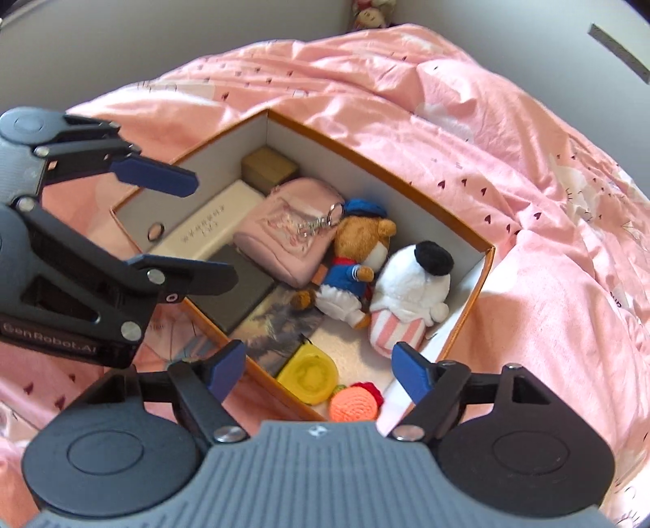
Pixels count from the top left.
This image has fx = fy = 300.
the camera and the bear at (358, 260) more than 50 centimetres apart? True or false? false
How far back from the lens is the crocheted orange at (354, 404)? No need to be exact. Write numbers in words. twenty-five centimetres
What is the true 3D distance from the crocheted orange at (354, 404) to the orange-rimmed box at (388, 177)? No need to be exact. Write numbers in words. twenty-two centimetres
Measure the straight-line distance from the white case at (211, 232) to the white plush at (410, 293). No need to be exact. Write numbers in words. twenty-two centimetres
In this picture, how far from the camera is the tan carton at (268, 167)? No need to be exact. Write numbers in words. thirty-five centimetres
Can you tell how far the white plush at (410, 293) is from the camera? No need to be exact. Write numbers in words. twenty-seven centimetres
